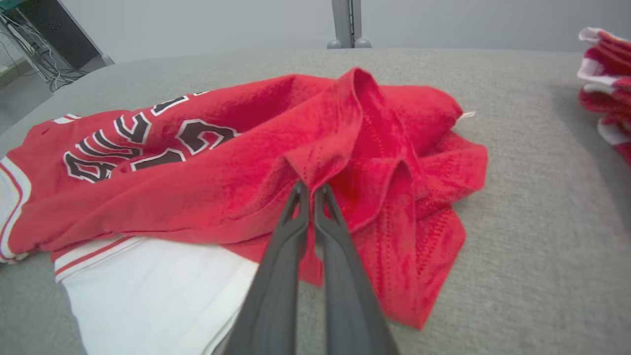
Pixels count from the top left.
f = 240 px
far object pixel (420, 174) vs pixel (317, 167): pixel (420, 174)
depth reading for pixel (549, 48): 450 mm
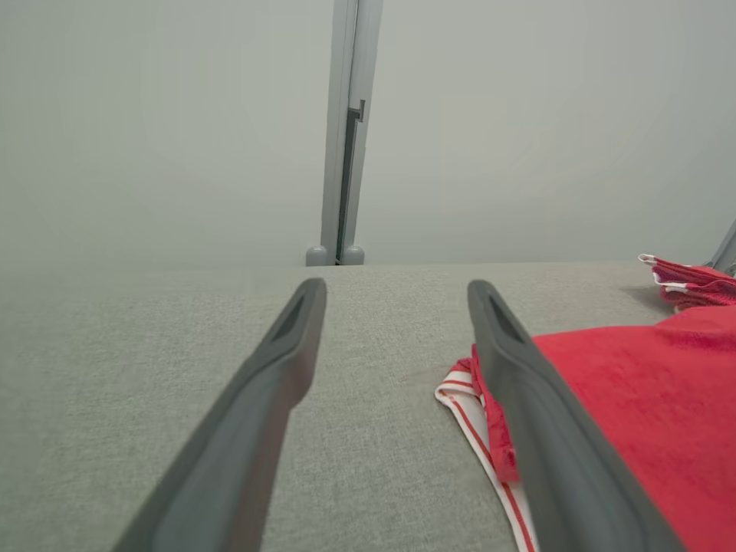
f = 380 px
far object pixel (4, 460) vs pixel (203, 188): pixel (203, 188)
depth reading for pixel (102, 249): 663 mm
